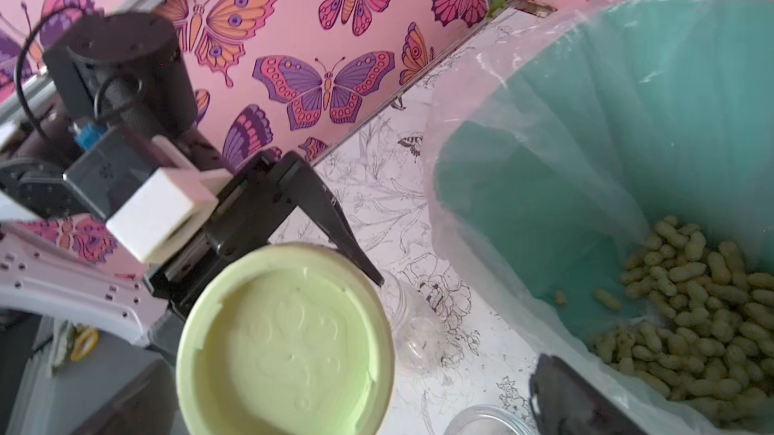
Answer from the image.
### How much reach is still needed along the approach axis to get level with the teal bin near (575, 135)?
Around 21.0cm to go.

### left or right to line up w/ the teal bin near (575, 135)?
right

